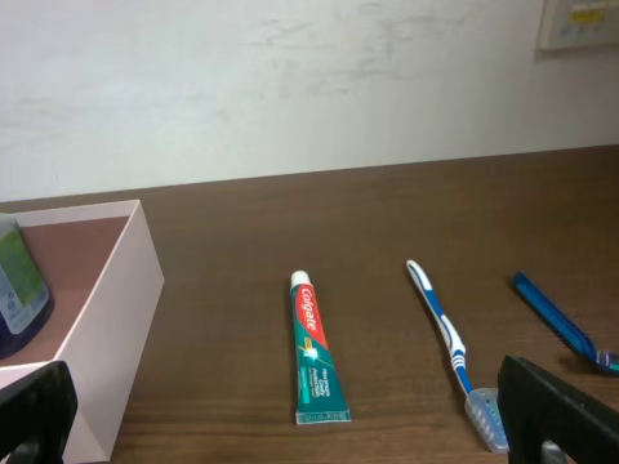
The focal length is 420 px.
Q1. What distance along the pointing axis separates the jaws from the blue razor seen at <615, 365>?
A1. approx. 139 mm

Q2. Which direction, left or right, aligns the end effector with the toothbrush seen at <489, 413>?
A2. right

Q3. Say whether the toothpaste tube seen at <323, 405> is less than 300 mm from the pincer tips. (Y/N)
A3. Y

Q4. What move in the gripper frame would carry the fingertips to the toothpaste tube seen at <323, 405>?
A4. 30 mm right, 143 mm down, 126 mm forward

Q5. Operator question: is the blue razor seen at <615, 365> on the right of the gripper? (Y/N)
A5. Y

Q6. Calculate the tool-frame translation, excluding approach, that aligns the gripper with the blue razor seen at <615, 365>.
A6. 222 mm right, 121 mm down

